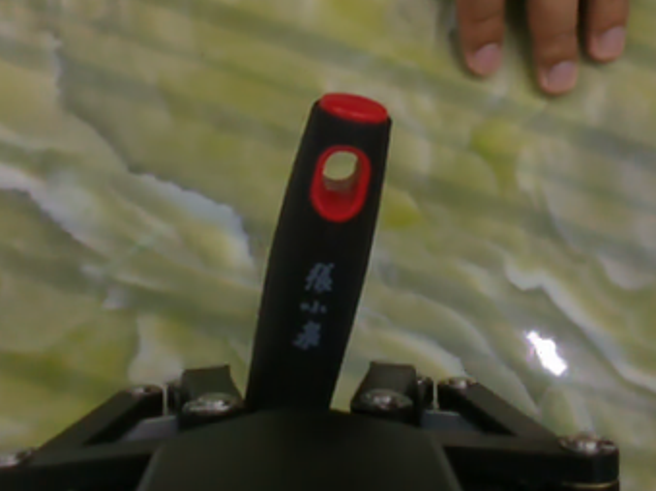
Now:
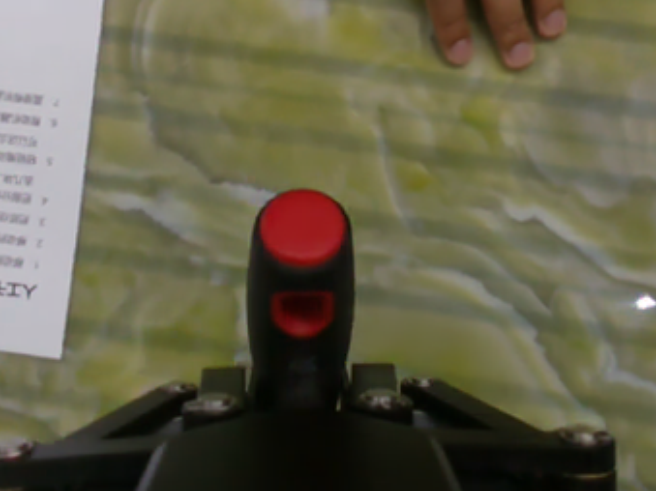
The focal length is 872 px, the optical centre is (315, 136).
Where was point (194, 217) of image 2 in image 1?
[97, 214]
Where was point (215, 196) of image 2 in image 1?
[130, 189]
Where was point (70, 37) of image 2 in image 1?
out of view
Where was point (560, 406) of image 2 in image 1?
out of view
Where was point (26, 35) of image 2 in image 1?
out of view
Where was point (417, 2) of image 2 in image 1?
out of view
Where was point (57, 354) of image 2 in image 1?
out of view
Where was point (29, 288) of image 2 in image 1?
out of view
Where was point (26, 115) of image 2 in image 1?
out of view
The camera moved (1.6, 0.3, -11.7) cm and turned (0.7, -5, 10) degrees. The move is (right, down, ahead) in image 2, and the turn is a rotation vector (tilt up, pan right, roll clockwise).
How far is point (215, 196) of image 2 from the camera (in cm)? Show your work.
In image 1: (130, 189)
Lens distortion: small
With the camera's turn undone = (130, 189) rotated by (-0.7, 5, -10) degrees = (220, 223)
Shift in y = 223 - 196 = 27 px
Pixels from centre = 223 - 136 = 87 px
Depth = (focal length × move down - pixels from centre × move ahead) / shift = (872 × 0.3 - 87 × (-11.7)) / 27 = (261.6 - (-1017.9)) / 27 = 1279.5 / 27 = 47.4 cm
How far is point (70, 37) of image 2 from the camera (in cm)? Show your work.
In image 1: out of view, so can't triangulate
Depth ≈ 47.7 cm
